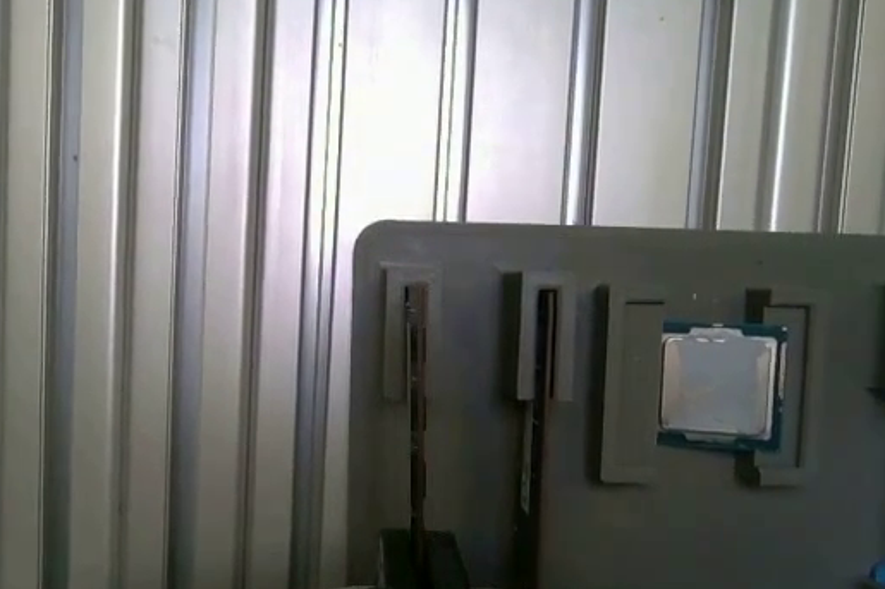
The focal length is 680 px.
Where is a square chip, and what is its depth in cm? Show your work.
Pixel: (722, 370)
Endpoints: (719, 448), (724, 325)
Size in the image = sqrt((724 - 719)^2 + (448 - 325)^2) = 123 px
Real size: about 3.6 cm
Depth = focal length * real size / size in the image = 680 * 3.6 / 123 = 19.9 cm
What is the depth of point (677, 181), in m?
0.20
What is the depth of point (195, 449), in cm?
21.0
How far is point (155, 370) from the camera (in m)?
0.21
